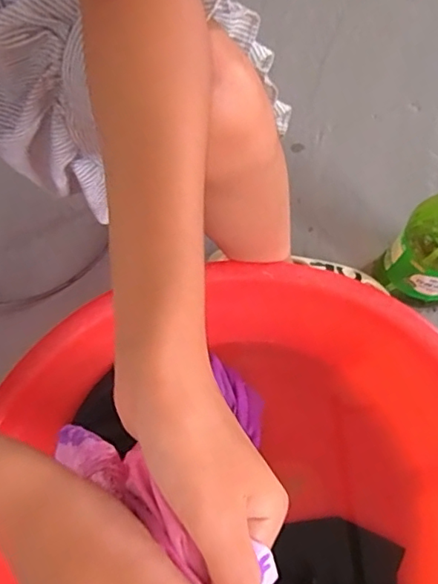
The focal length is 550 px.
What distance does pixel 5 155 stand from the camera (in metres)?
0.45

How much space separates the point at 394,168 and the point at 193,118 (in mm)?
632

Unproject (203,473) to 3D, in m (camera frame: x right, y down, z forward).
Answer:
(-0.005, 0.069, 0.212)

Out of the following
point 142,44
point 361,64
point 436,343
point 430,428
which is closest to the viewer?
point 142,44

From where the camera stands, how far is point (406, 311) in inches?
22.66

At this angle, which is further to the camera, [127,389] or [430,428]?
[430,428]

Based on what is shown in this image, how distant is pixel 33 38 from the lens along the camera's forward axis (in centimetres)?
36.2

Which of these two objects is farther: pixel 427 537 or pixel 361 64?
pixel 361 64

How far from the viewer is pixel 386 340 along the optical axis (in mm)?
606

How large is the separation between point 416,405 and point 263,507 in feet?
1.49

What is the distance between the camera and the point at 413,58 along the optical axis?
2.907 feet

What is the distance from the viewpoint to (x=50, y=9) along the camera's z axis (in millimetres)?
348

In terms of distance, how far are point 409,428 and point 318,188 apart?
0.38 meters

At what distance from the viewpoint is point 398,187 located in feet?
2.68

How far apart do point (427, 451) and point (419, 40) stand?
664 millimetres

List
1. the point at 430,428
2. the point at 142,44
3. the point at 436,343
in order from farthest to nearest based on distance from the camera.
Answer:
the point at 430,428
the point at 436,343
the point at 142,44

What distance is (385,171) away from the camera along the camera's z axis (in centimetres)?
83.0

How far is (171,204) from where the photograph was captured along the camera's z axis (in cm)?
25.2

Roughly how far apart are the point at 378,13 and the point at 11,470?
3.089 ft

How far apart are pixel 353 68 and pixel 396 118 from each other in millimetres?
112

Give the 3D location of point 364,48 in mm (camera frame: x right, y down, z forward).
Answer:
(240, -398, 897)

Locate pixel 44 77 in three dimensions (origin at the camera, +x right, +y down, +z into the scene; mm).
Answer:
(-114, -141, 375)
